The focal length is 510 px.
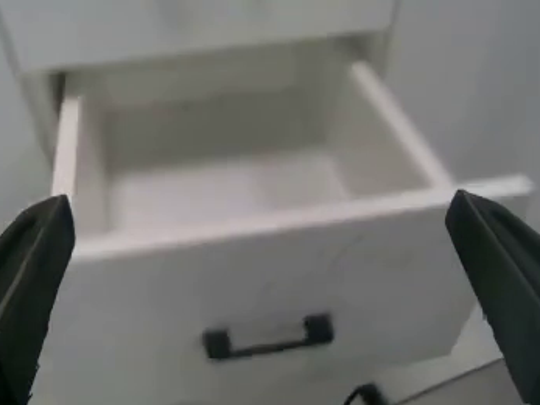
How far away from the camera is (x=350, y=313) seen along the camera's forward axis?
15.32 inches

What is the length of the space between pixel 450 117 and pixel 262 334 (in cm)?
37.5

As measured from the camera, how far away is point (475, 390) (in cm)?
59.3

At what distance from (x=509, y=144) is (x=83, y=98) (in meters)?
0.523

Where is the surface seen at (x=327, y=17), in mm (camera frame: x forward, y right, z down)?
(492, 51, -171)

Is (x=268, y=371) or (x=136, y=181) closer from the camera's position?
(x=268, y=371)

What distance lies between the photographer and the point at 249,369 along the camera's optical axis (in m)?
0.413

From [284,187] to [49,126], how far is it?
26.6cm

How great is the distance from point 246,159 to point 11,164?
0.271m

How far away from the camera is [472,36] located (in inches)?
21.57

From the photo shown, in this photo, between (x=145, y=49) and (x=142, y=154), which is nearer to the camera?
(x=145, y=49)

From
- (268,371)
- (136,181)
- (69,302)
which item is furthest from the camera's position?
(136,181)

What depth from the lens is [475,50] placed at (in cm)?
56.1

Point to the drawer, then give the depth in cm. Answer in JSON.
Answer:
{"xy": [243, 195], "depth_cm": 59.1}

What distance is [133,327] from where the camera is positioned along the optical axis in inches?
13.68

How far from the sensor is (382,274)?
36.7cm

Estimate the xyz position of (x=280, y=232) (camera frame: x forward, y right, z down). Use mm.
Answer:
(318, 5, 19)

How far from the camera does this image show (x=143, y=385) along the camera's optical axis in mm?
398
